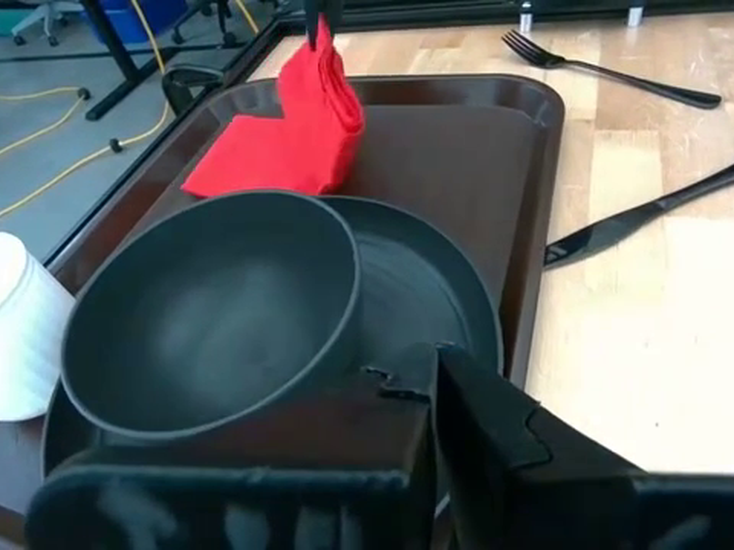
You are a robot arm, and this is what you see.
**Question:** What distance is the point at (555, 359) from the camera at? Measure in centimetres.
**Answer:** 27.4 centimetres

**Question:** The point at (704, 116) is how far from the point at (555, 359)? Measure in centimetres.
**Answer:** 26.2 centimetres

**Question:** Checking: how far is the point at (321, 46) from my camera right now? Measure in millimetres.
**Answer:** 338 millimetres

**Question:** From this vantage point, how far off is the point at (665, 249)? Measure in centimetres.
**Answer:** 30.9 centimetres

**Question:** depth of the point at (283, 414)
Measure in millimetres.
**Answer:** 62 millimetres

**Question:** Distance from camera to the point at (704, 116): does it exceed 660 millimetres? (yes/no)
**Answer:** no

